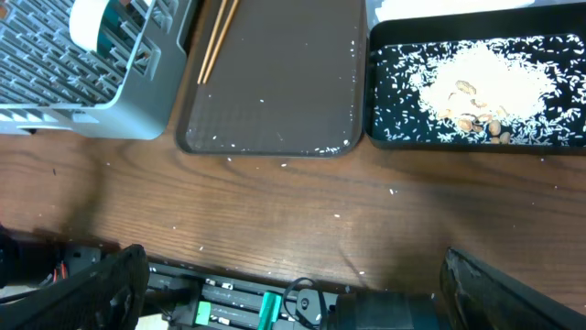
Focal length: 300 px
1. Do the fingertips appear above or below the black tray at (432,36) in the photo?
Below.
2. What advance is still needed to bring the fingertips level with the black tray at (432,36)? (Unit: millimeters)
Roughly 381 millimeters.
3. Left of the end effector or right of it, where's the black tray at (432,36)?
Right.
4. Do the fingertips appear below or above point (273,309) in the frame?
Above.
